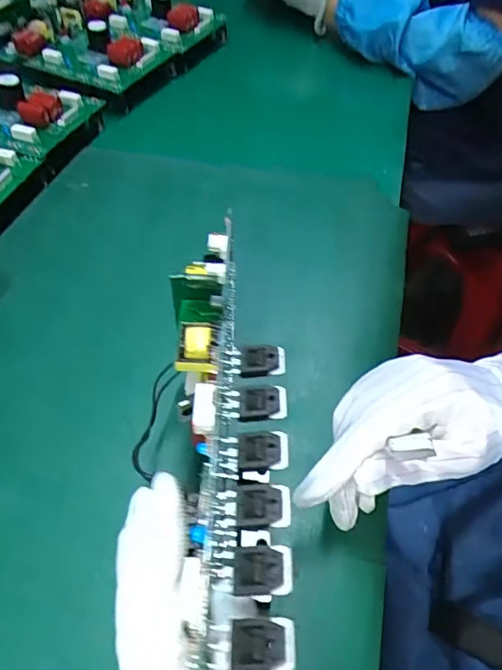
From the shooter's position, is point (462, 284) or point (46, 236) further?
point (462, 284)

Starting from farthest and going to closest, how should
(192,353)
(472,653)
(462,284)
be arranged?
(462,284), (472,653), (192,353)

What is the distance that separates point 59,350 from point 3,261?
115 millimetres

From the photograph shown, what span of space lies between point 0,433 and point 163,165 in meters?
0.326

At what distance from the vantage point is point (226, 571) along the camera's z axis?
0.579 ft

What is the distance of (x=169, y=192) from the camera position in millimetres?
521

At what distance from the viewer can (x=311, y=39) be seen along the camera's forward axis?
0.718 metres

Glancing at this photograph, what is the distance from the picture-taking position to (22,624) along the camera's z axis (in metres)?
0.265

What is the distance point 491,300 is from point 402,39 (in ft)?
3.551

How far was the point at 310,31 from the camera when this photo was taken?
722mm

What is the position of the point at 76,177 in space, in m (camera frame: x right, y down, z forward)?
(-0.171, -0.154, 0.518)

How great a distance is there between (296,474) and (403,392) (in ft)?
0.308

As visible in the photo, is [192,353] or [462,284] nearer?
[192,353]

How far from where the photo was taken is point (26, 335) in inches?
15.09

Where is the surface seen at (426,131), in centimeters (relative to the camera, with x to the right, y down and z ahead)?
(25.0, -28.8, 75.0)

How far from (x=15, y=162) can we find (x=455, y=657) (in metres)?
0.534

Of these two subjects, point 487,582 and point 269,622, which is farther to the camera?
point 487,582

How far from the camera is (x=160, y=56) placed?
0.627 m

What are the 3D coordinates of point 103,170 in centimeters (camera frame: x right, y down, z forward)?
(-14.8, -16.3, 52.9)

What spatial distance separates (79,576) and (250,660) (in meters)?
0.162

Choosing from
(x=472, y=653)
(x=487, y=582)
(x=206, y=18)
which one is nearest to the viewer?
(x=472, y=653)

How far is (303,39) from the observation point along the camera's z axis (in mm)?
723

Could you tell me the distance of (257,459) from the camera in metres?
0.199
